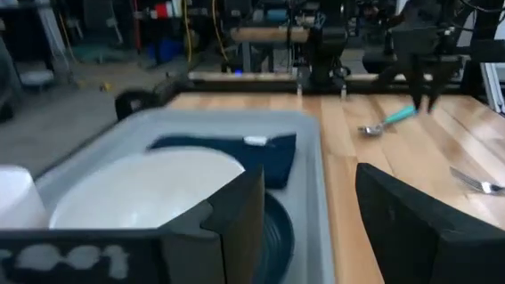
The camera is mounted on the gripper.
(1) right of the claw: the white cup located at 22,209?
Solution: No.
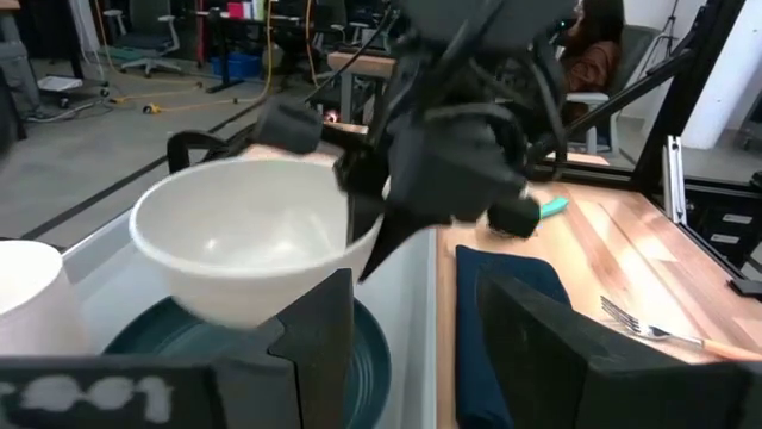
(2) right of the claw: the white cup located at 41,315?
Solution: No.
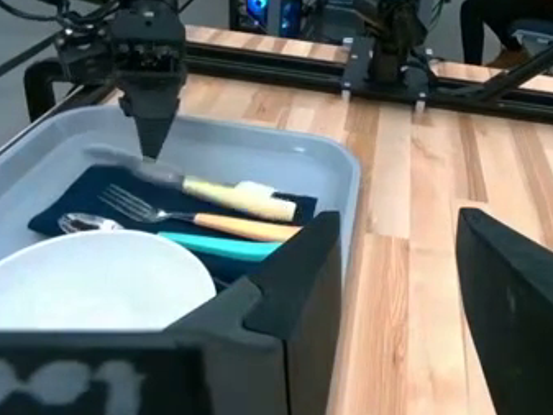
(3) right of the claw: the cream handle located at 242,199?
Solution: No.
